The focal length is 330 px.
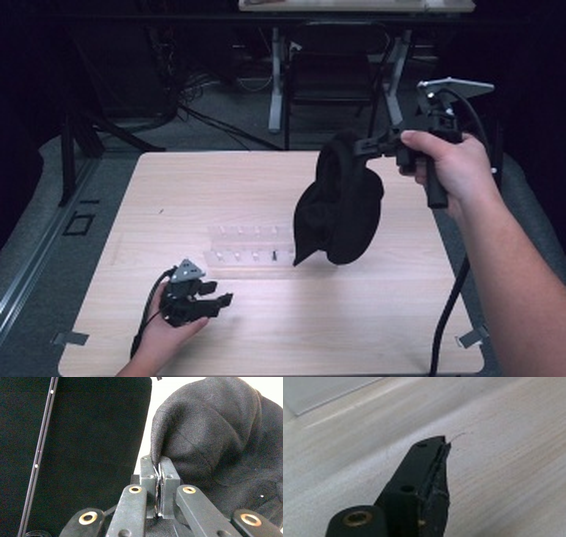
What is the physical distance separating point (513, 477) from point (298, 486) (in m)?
0.09

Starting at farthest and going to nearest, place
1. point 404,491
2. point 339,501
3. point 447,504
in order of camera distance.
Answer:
point 339,501, point 447,504, point 404,491

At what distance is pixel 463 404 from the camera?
0.16m

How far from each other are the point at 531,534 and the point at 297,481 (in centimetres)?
9.8

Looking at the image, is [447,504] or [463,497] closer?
[447,504]

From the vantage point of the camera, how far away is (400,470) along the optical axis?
8.9 centimetres

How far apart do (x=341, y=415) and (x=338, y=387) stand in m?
0.01

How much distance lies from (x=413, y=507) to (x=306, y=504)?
77 mm

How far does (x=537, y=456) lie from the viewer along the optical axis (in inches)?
5.88

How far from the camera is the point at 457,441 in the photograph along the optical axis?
0.15 m

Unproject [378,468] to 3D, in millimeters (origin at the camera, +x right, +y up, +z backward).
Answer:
(-18, -5, -147)

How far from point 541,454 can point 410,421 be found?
2.49 inches

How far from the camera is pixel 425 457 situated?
0.09 m

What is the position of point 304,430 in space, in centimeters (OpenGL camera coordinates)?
(-5.0, 1.2, -15.4)

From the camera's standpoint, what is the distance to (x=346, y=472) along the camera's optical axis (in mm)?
146

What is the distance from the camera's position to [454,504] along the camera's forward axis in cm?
14.0

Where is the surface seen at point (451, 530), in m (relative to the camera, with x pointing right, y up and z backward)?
(0.012, -0.030, -0.136)

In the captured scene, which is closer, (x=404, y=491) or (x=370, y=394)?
(x=404, y=491)

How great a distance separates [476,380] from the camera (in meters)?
0.17

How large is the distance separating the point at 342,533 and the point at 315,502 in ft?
0.24

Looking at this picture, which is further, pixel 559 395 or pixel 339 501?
pixel 559 395

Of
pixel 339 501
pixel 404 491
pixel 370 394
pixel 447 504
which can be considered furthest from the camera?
pixel 370 394

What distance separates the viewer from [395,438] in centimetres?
15.3
